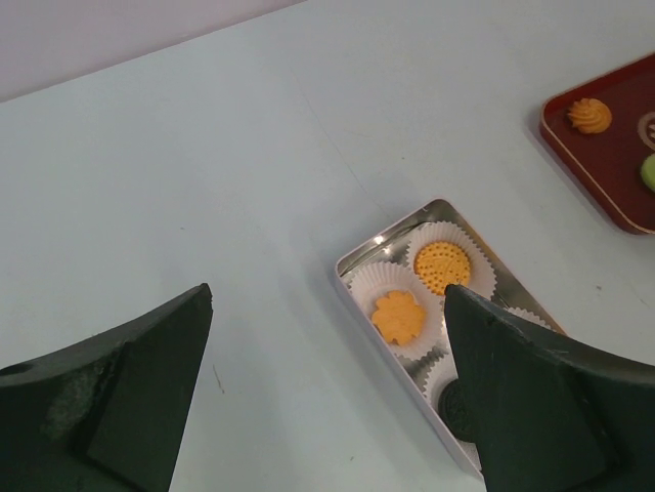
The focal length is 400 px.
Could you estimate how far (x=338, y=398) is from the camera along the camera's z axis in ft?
1.04

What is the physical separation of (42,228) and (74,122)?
125mm

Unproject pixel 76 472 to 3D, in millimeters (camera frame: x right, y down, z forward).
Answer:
(-47, 41, 74)

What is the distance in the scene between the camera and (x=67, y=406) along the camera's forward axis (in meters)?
0.07

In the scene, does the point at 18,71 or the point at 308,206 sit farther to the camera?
the point at 18,71

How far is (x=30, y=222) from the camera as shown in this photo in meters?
0.38

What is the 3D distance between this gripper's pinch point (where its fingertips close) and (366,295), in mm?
182

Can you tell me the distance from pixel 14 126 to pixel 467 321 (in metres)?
0.51

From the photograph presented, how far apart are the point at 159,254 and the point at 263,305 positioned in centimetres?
11.1

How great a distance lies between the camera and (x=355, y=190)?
15.28 inches

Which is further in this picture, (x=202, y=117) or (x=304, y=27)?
(x=304, y=27)

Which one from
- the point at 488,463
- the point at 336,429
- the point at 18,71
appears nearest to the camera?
the point at 488,463

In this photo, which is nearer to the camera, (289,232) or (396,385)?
(396,385)

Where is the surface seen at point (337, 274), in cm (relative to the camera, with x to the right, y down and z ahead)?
(0.5, 1.9, 31.1)

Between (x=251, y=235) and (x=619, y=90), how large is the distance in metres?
0.42

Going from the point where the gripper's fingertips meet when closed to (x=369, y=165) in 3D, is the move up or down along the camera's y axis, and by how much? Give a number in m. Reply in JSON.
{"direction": "up", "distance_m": 0.101}

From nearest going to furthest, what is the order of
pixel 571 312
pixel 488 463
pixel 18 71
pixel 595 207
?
pixel 488 463 < pixel 571 312 < pixel 595 207 < pixel 18 71

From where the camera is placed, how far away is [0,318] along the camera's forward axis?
13.62 inches

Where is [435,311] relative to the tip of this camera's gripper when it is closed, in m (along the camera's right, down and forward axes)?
(0.086, 0.032, 0.172)

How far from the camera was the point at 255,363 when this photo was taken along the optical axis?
329 mm

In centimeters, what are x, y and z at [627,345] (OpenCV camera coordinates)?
(24.7, 8.0, 32.9)

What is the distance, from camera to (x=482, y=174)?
0.39 m

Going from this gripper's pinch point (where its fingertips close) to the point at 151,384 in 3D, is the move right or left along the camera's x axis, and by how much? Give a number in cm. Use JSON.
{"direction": "left", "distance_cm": 4.4}

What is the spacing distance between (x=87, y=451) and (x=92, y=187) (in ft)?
1.26

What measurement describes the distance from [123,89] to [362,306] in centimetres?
35.9

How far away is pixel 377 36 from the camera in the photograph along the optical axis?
1.524 ft

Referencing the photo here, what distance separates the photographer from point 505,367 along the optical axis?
9.7cm
